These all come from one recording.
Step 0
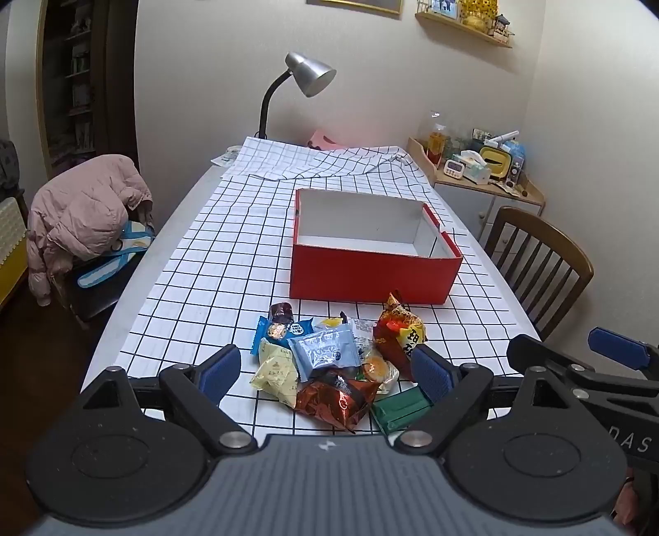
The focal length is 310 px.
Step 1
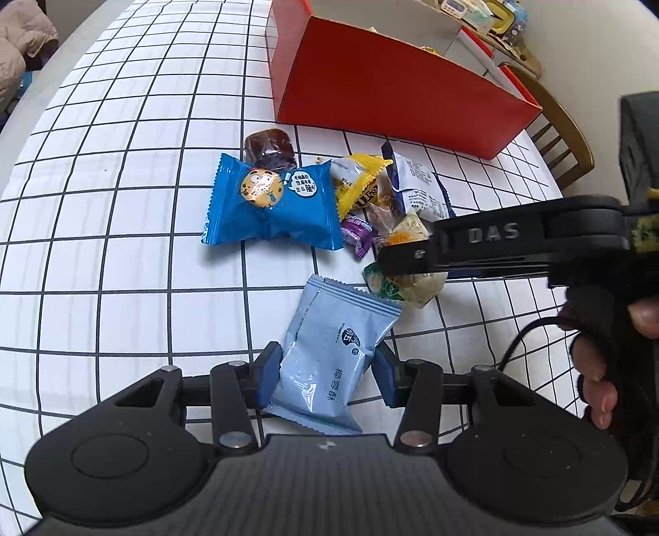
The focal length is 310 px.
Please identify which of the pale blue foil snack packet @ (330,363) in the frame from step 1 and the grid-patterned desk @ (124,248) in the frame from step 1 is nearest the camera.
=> Between the pale blue foil snack packet @ (330,363) in the frame from step 1 and the grid-patterned desk @ (124,248) in the frame from step 1, the lens is nearest to the pale blue foil snack packet.
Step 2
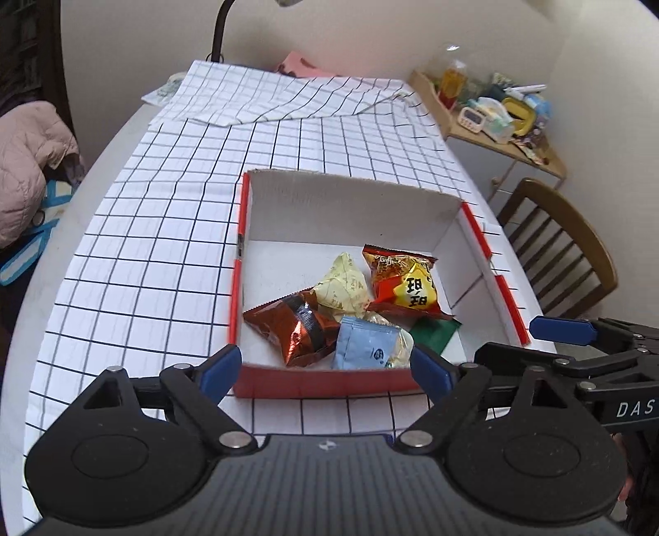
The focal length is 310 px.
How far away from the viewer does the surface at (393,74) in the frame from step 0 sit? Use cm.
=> From the look of it, the surface at (393,74) in the frame from step 0 is 108.1 cm from the camera.
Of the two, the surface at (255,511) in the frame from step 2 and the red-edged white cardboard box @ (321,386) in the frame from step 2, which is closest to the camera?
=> Between the red-edged white cardboard box @ (321,386) in the frame from step 2 and the surface at (255,511) in the frame from step 2, the nearer to the camera turns out to be the surface at (255,511) in the frame from step 2.
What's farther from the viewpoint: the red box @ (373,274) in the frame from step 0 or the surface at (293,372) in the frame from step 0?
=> Between the red box @ (373,274) in the frame from step 0 and the surface at (293,372) in the frame from step 0, the object deeper in the scene is the red box @ (373,274) in the frame from step 0.
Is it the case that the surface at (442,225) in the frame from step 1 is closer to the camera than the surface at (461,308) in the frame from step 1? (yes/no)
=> yes
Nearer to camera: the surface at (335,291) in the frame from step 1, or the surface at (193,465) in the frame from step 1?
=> Between the surface at (335,291) in the frame from step 1 and the surface at (193,465) in the frame from step 1, the one more in the foreground is the surface at (193,465) in the frame from step 1.
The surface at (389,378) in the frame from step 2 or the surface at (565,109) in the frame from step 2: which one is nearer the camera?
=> Out of the surface at (389,378) in the frame from step 2 and the surface at (565,109) in the frame from step 2, closest to the camera is the surface at (389,378) in the frame from step 2.
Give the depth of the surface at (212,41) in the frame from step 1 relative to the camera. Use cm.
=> The picture puts the surface at (212,41) in the frame from step 1 at a depth of 27.5 cm.
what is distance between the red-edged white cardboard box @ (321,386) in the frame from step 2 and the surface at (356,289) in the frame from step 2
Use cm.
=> Going straight from the red-edged white cardboard box @ (321,386) in the frame from step 2 to the surface at (356,289) in the frame from step 2 covers 11.3 cm.
